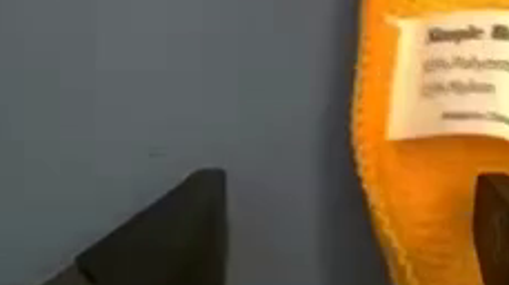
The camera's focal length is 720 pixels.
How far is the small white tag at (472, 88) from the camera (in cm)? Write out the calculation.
True span ~ 1.9 cm
Edge pixels: (465, 131), (485, 12)
Span in pixels = sqrt((485 - 465)**2 + (131 - 12)**2) = 121 px
Distance from the camera = focal length * true span / span in pixels = 720 * 1.9 / 121 = 11.3 cm
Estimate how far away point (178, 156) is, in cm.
10.1
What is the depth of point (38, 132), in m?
0.098
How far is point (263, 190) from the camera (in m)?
0.103
